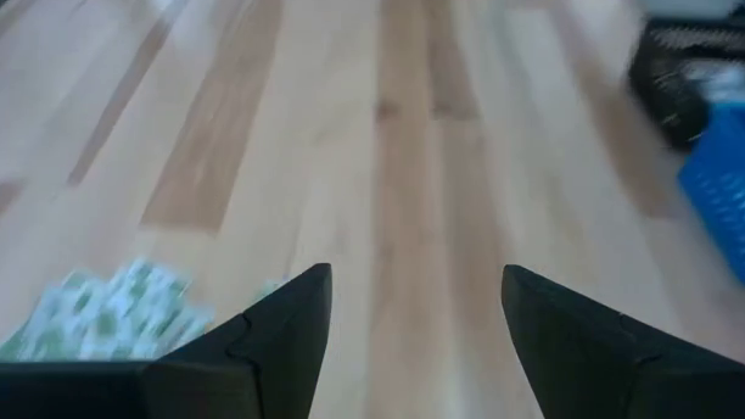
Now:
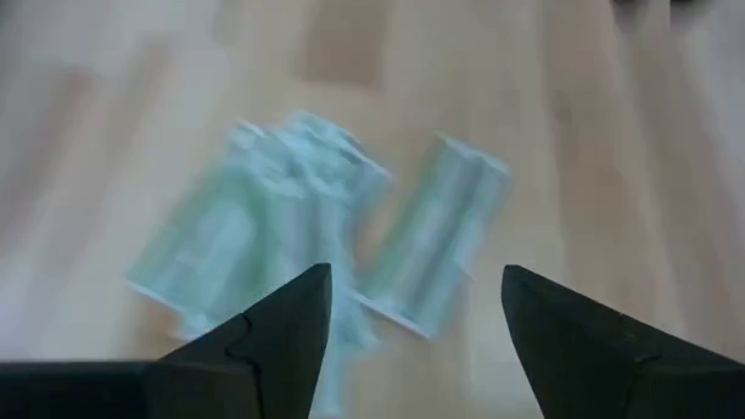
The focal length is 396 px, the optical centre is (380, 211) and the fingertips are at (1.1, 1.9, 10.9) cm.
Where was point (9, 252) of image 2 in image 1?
out of view
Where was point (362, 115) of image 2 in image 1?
[196, 259]
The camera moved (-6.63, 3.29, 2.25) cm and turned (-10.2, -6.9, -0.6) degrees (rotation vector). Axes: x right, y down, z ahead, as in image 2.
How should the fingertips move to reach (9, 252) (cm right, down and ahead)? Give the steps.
Same point in image 1: out of view, so can't triangulate
Depth by eye: about 17.7 cm
Right of the camera: about -16.8 cm
Down from the camera: about 1.8 cm
From the fingertips = (right, down, depth) - fingertips = (-16.8, 1.8, 17.7) - (1.1, 1.9, 10.9) = (-17.9, -0.1, 6.8) cm
Between the fingers? no
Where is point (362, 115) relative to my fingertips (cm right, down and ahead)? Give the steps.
Same point in image 1: (196, 259)
Lens distortion: small
Without the rotation = (196, 259) rotated by (10.2, 6.9, 0.6) degrees = (252, 186)
Parallax in x = 252 - 362 = -110 px
Pixels from centre = 252 - 380 = -128 px
Depth = (focal length * move right - pixels from centre * move ahead) / parallax = (396 * (-6.63) - (-128) * 2.25) / (-110) = (-2625.48 - (-288)) / (-110) = -2337.48 / (-110) = 21.2 cm
Right of the camera = (x - centre x) * depth / focal length = (362 - 380) * 21.2 / 396 = -1.0 cm
Down from the camera = (y - centre y) * depth / focal length = (115 - 211) * 21.2 / 396 = -5.1 cm
From the fingertips = (right, down, depth) - fingertips = (-1.0, -5.1, 21.2) - (1.1, 1.9, 10.9) = (-2.1, -7.0, 10.3) cm
Between the fingers? no
